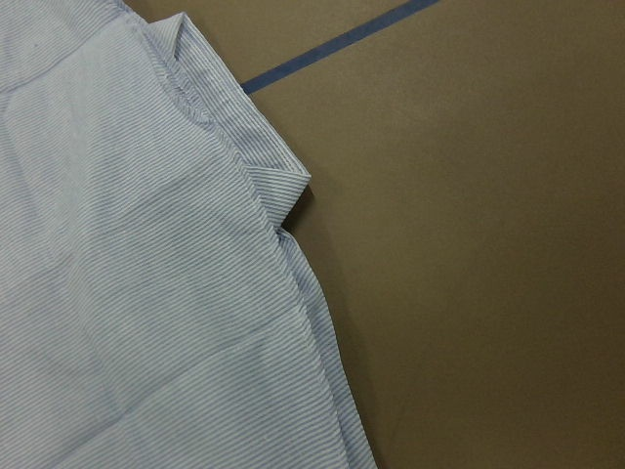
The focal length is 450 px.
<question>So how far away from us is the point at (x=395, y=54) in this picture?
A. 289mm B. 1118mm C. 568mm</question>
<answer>A</answer>
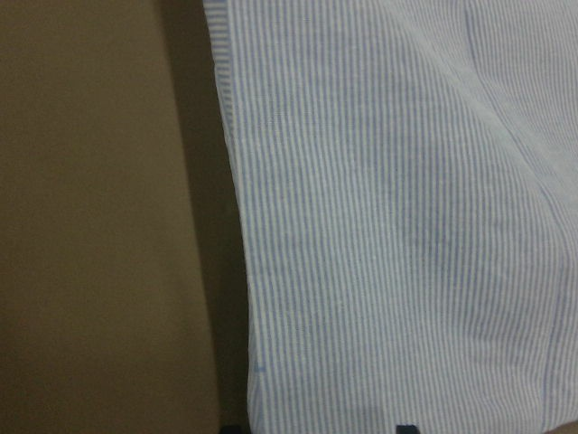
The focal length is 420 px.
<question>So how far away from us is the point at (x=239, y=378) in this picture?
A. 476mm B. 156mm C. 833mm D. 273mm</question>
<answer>B</answer>
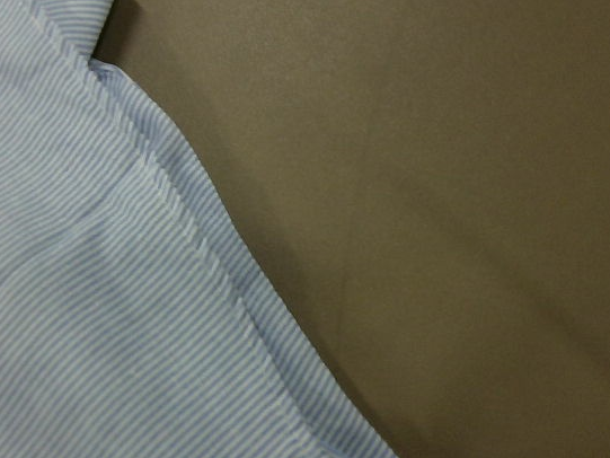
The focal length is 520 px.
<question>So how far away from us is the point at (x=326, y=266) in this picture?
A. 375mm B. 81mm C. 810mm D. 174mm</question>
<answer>D</answer>
